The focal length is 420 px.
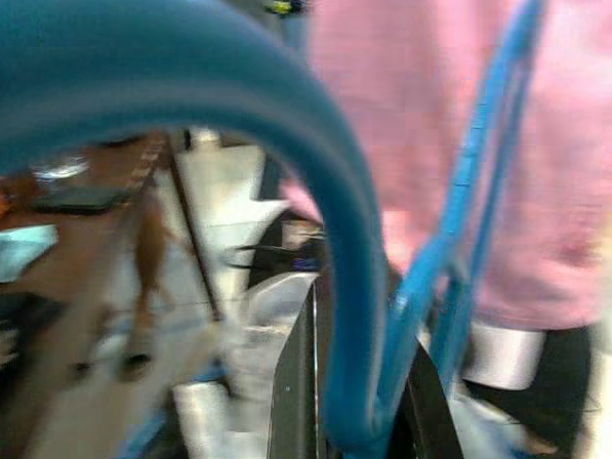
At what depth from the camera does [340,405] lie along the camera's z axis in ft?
0.21

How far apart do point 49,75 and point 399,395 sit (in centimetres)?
6.6

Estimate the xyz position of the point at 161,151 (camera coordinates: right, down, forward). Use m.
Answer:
(-0.336, -0.182, 0.955)

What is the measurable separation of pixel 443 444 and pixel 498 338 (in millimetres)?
361

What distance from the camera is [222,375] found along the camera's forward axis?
35.6 cm

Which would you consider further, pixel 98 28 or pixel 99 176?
pixel 99 176

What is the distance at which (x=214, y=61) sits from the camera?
0.143 feet

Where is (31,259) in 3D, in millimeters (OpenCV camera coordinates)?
(-365, 40, 547)

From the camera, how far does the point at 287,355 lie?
79 millimetres

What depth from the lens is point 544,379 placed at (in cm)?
39.2

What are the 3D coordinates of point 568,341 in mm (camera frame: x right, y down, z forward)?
(244, 104, 384)

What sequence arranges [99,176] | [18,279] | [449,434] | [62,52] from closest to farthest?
[62,52] < [449,434] < [18,279] < [99,176]

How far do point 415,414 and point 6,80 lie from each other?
0.232 feet

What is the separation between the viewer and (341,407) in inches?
2.48

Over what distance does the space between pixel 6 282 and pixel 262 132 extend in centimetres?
58.4

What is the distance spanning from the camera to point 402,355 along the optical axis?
0.07 meters

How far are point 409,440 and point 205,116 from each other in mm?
57

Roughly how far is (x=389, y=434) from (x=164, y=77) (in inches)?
2.46

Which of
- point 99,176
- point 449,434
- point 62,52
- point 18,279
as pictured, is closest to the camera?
point 62,52

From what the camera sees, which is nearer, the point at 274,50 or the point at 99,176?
the point at 274,50

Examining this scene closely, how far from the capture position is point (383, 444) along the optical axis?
2.65 inches

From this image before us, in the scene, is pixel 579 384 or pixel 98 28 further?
pixel 579 384

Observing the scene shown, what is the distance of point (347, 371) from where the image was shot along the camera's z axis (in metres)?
0.06
